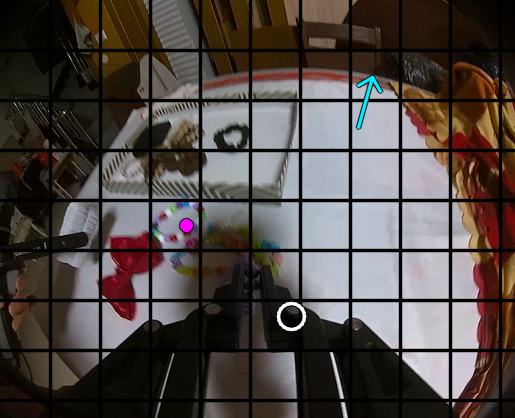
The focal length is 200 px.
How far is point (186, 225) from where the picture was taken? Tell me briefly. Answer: Close to 230 millimetres.
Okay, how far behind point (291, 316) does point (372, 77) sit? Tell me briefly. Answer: Estimated 310 millimetres.
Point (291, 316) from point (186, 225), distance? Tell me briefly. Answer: Roughly 188 millimetres.
